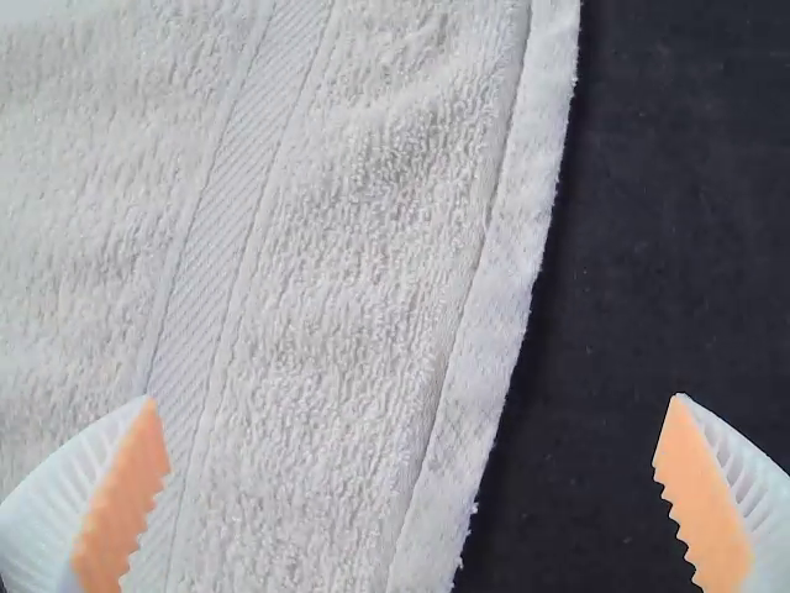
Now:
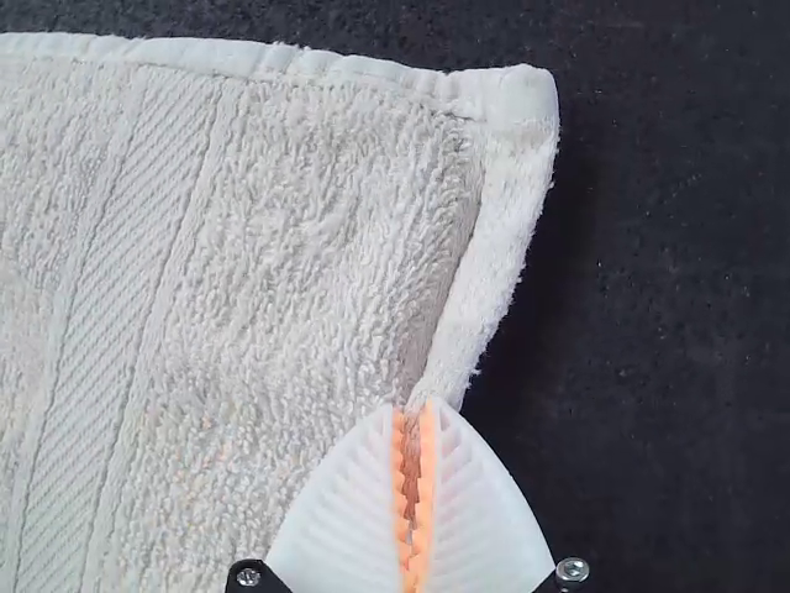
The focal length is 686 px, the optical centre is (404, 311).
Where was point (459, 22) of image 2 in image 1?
out of view
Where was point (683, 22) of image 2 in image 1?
out of view
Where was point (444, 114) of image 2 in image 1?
out of view
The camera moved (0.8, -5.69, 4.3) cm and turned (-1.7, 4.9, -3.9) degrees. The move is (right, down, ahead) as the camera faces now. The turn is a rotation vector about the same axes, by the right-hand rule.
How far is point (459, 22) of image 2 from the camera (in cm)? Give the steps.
Match in image 1: out of view, so can't triangulate
Depth ≈ 14.1 cm
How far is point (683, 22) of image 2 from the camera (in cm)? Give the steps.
Match in image 1: out of view, so can't triangulate
Depth ≈ 13.6 cm
